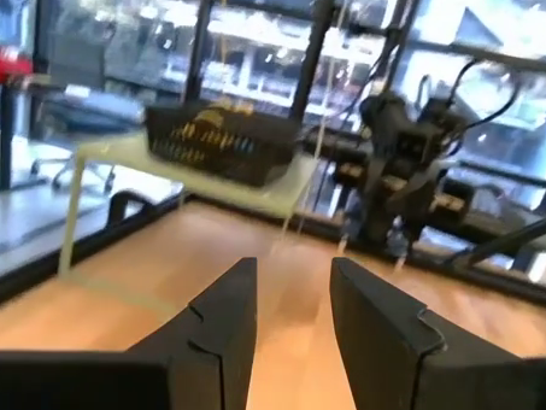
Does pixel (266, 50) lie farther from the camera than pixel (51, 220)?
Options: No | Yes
Yes

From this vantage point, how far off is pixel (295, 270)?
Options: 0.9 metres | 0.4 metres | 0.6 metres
0.6 metres

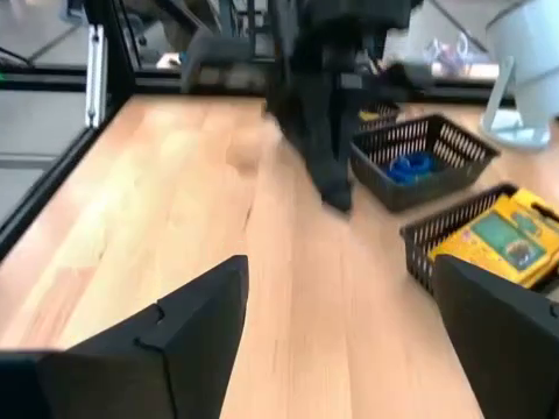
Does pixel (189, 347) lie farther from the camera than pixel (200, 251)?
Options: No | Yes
No

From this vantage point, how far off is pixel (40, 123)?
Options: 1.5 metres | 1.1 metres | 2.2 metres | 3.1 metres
2.2 metres

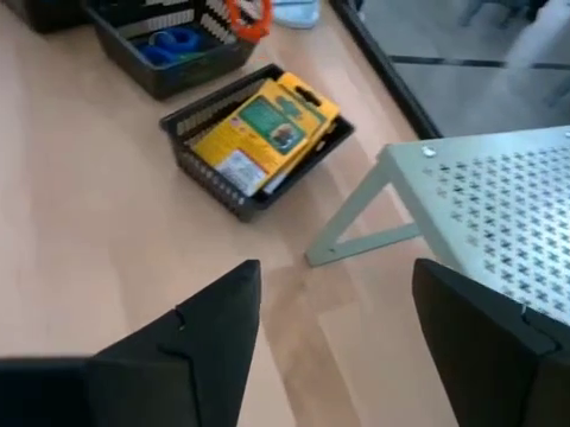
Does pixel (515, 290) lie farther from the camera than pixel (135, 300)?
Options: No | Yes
No

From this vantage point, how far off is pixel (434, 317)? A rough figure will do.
0.1 metres

